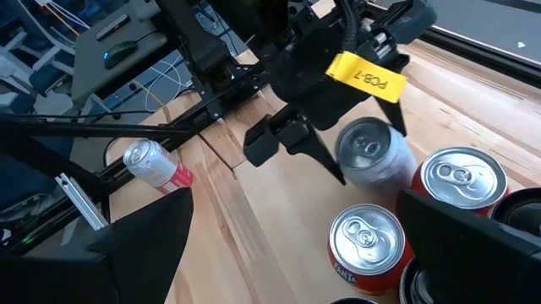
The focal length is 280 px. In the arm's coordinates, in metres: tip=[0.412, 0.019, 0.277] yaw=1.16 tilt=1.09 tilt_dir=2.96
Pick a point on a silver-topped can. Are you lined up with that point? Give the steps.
Silver-topped can: at (374, 155)
Spot straight below the gripper: (357, 275)
Offset right in the image ~ 0.033 m
Offset up in the image ~ 0.099 m
Image right, in the arm's axes = (cos(yaw), sin(yaw)) = (cos(1.16), sin(1.16)) = (0.399, 0.917)
Image up, in the arm's axes = (-sin(yaw), cos(yaw)) = (-0.917, 0.399)
Move = offset right * image right + offset up * image up = 0.033 * (0.399, 0.917) + 0.099 * (-0.917, 0.399) = (-0.078, 0.070) m
Goal = tip + move = (0.412, 0.019) + (-0.078, 0.070) = (0.334, 0.089) m
Length of the move = sqrt((-0.078)**2 + 0.070**2) = 0.105 m
Lined up (within 0.02 m)? 0.105 >= 0.02, so no
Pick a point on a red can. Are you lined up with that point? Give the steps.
Red can: at (461, 177)
Spot straight below the gripper: (357, 275)
Offset right in the image ~ 0.088 m
Offset up in the image ~ 0.060 m
Image right, in the arm's axes = (cos(yaw), sin(yaw)) = (cos(1.16), sin(1.16)) = (0.399, 0.917)
Image up, in the arm's axes = (-sin(yaw), cos(yaw)) = (-0.917, 0.399)
Move = offset right * image right + offset up * image up = 0.088 * (0.399, 0.917) + 0.060 * (-0.917, 0.399) = (-0.020, 0.105) m
Goal = tip + move = (0.412, 0.019) + (-0.020, 0.105) = (0.392, 0.124) m
Length of the move = sqrt((-0.020)**2 + 0.105**2) = 0.107 m
Lined up (within 0.02 m)? 0.107 >= 0.02, so no
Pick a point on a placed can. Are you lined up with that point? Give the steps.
Placed can: at (150, 163)
Spot straight below the gripper: (357, 275)
Offset right in the image ~ -0.307 m
Offset up in the image ~ 0.216 m
Image right, in the arm's axes = (cos(yaw), sin(yaw)) = (cos(1.16), sin(1.16)) = (0.399, 0.917)
Image up, in the arm's axes = (-sin(yaw), cos(yaw)) = (-0.917, 0.399)
Move = offset right * image right + offset up * image up = -0.307 * (0.399, 0.917) + 0.216 * (-0.917, 0.399) = (-0.321, -0.195) m
Goal = tip + move = (0.412, 0.019) + (-0.321, -0.195) = (0.091, -0.176) m
Length of the move = sqrt((-0.321)**2 + (-0.195)**2) = 0.376 m
Lined up (within 0.02 m)? 0.376 >= 0.02, so no
